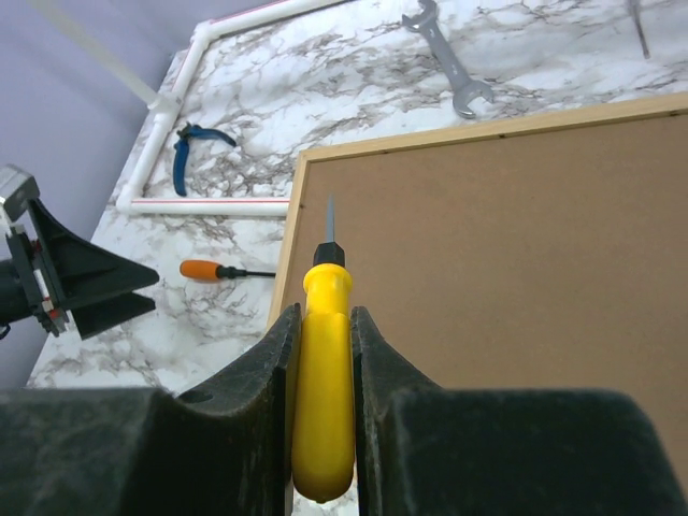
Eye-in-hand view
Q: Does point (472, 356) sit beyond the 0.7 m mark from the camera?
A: No
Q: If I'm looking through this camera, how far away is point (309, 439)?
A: 10.4 cm
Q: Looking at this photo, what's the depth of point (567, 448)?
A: 3.2 cm
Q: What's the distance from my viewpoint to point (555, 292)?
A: 33.5 cm
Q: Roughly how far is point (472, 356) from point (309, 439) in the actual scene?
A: 27.8 cm
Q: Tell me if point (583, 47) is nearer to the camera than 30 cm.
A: No
